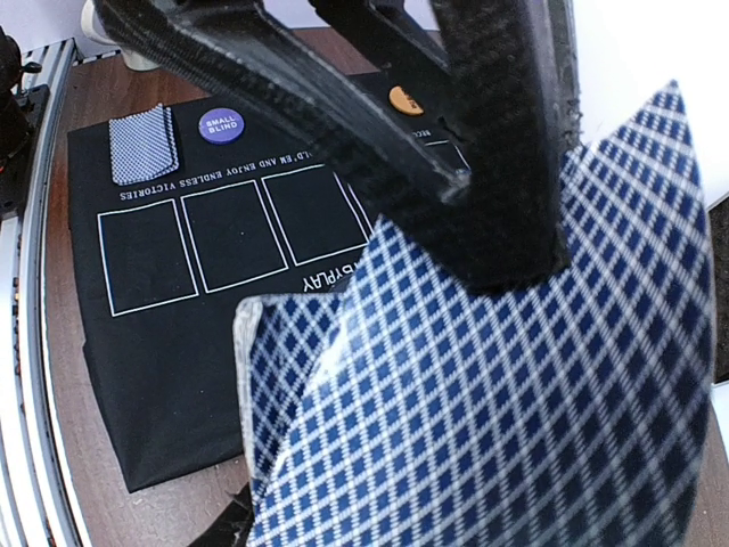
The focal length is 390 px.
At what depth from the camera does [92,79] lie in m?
0.355

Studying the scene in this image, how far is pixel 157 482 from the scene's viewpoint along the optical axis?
0.210m

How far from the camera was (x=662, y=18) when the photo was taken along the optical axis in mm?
333

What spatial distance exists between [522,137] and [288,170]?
0.337 meters

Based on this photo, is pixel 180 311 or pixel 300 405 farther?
pixel 180 311

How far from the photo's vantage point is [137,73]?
37.3 centimetres

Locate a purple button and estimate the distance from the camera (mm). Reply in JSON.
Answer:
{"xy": [219, 124], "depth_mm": 354}

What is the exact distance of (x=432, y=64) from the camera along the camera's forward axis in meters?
0.073

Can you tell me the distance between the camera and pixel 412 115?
43.2 centimetres

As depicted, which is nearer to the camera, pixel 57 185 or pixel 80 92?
pixel 57 185

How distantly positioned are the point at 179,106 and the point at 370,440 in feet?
1.350

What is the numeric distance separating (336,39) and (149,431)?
0.514 meters

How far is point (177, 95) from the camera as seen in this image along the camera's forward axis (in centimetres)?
37.0

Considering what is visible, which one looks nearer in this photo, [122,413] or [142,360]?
[122,413]

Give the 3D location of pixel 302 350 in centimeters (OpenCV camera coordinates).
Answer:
(-1.1, 1.3, 6.1)

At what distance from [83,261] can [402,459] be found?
1.025 feet

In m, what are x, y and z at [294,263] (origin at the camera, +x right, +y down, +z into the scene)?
(-0.063, -0.005, 0.317)

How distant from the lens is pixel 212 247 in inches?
11.86

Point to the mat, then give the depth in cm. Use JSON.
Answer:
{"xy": [172, 331], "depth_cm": 26.0}
